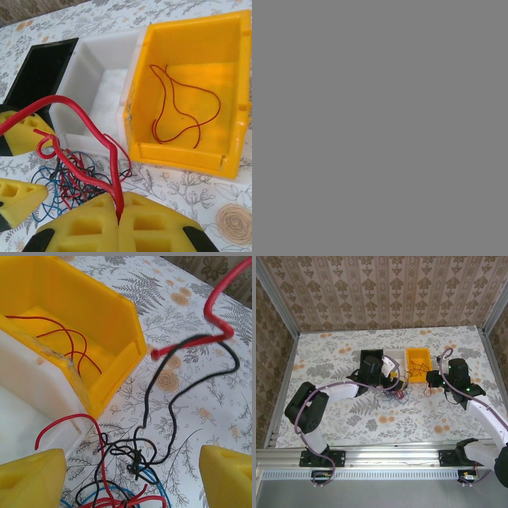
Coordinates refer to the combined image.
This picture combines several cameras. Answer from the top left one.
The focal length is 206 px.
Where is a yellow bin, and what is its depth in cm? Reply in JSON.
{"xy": [240, 94], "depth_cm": 19.0}
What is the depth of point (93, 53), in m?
0.359
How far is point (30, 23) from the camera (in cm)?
62.4
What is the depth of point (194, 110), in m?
0.282
